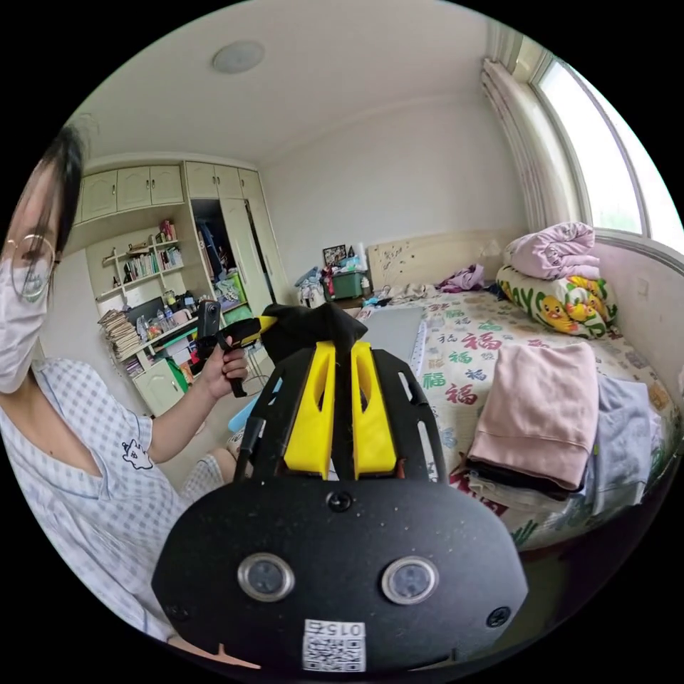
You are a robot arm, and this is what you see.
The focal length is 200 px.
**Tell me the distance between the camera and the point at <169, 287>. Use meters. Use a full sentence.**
The point at <169, 287> has a depth from the camera of 1.81 meters.

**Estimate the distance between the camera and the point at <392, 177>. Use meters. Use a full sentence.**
The point at <392, 177> is at a depth of 1.76 meters.

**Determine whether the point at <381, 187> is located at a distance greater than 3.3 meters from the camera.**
Nope

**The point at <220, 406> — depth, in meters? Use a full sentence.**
The depth at the point at <220, 406> is 1.76 meters.

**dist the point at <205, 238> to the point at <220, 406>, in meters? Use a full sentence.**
Going straight from the point at <205, 238> to the point at <220, 406> covers 1.90 meters.

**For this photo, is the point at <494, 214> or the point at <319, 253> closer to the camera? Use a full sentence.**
In this photo, of the point at <494, 214> and the point at <319, 253>, the one closer to the camera is the point at <494, 214>.

